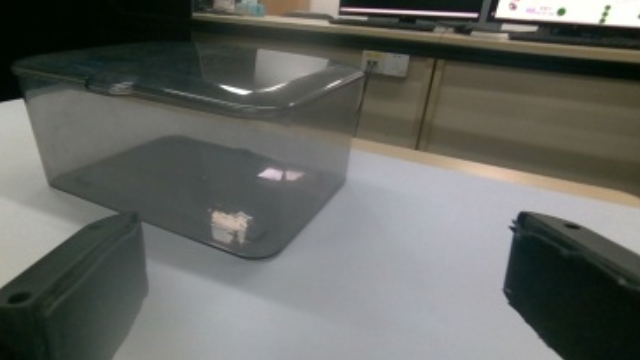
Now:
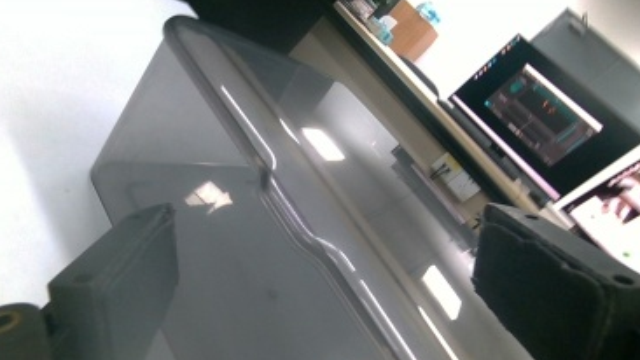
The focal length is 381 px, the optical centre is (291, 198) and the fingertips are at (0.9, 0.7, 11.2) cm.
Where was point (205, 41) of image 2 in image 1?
[41, 59]
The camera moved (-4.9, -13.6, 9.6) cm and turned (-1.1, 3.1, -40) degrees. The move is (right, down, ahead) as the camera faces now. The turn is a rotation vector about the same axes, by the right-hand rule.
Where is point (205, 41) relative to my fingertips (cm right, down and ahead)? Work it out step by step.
In image 1: (41, 59)
Lens distortion: small
Corrected for the turn = (41, 59) rotated by (1.1, -3.1, 40) degrees = (168, -94)
Disparity in y = -94 - 41 = -135 px
Pixels from centre = -94 - 198 = -292 px
Depth = (focal length * move down - pixels from centre * move ahead) / disparity = (381 * (-13.6) - (-292) * 9.6) / (-135) = (-5181.6 - (-2803.2)) / (-135) = -2378.4 / (-135) = 17.6 cm
Right of the camera = (x - centre x) * depth / focal length = (205 - 291) * 17.6 / 381 = -4.0 cm
Down from the camera = (y - centre y) * depth / focal length = (41 - 198) * 17.6 / 381 = -7.3 cm
Offset = (right, down, depth) - fingertips = (-4.0, -7.3, 17.6) - (0.9, 0.7, 11.2) = (-4.9, -8.0, 6.4) cm
Would closing now pinch that exact spot? no
